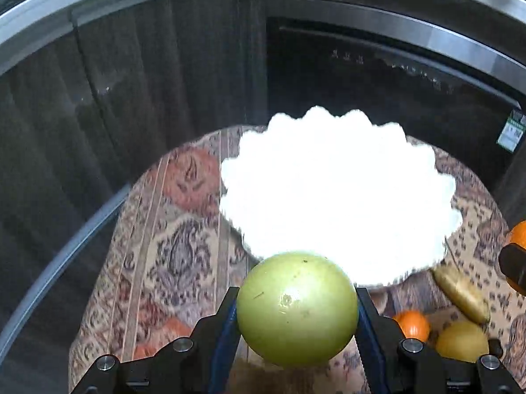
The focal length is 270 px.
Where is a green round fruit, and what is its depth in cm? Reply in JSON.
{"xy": [296, 302], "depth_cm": 8.6}
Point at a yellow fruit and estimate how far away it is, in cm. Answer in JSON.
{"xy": [463, 340], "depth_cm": 20.4}
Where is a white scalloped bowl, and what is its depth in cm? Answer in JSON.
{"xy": [303, 182], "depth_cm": 37.7}
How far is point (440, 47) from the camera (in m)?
0.36
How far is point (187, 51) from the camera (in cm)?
41.4
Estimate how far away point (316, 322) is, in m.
0.09
